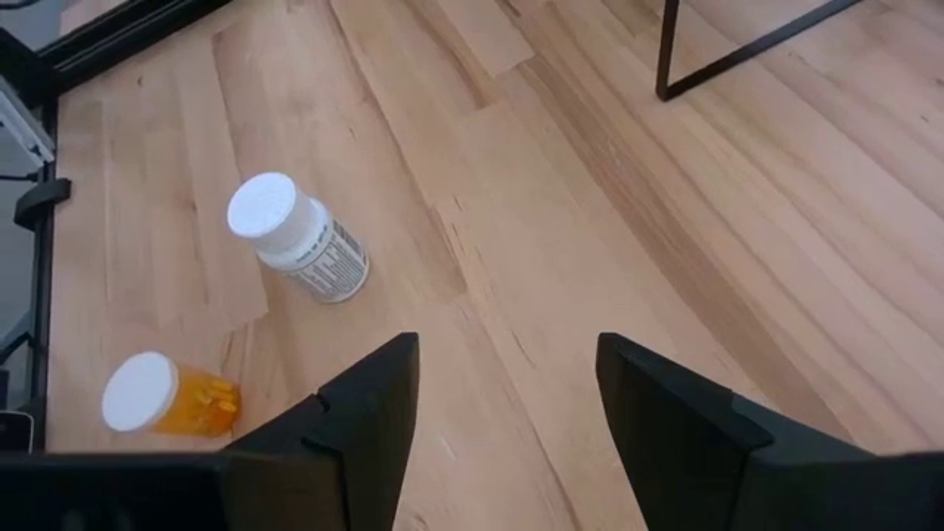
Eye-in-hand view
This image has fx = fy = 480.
**I'm curious how wide the white bottle is. Tell me briefly.**
Around 0.046 meters across.

**How long do you think the white bottle is? Tell me briefly.**
0.099 meters.

